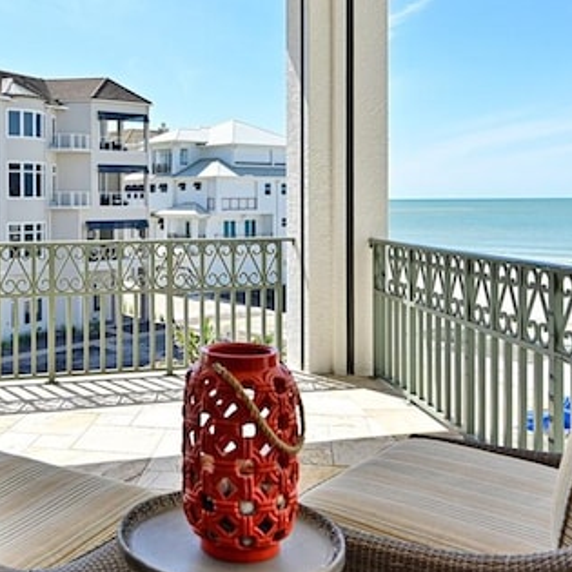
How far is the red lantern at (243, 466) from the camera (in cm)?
97.2
